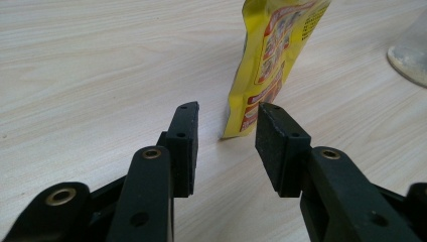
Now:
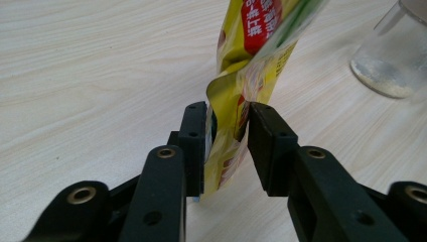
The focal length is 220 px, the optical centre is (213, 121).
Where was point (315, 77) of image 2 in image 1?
[343, 57]
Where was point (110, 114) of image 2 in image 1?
[155, 70]
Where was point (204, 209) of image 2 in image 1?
[228, 149]
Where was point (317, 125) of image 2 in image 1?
[340, 99]
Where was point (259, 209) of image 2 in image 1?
hidden
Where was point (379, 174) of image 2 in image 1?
[396, 146]
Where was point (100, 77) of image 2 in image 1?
[148, 40]
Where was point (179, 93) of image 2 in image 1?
[214, 59]
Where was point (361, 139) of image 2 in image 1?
[382, 115]
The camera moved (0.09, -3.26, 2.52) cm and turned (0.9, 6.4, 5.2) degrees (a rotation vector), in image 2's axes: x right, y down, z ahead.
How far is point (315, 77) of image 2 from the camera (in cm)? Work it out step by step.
In image 1: (343, 57)
Lens distortion: small
Corrected for the turn = (343, 57) rotated by (-0.9, -6.4, -5.2) degrees = (306, 54)
Parallax in y = 54 - 77 = -23 px
Pixels from centre = 54 - 121 = -67 px
Depth = (focal length × move down - pixels from centre × move ahead) / parallax = (220 × (-3.26) - (-67) × 2.52) / (-23) = (-717.2 - (-168.84)) / (-23) = -548.36 / (-23) = 23.8 cm
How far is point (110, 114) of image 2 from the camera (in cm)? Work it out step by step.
In image 1: (155, 70)
Lens distortion: small
Corrected for the turn = (155, 70) rotated by (-0.9, -6.4, -5.2) degrees = (124, 79)
Parallax in y = 79 - 114 = -35 px
Pixels from centre = 79 - 121 = -42 px
Depth = (focal length × move down - pixels from centre × move ahead) / parallax = (220 × (-3.26) - (-42) × 2.52) / (-35) = (-717.2 - (-105.84)) / (-35) = -611.36 / (-35) = 17.5 cm
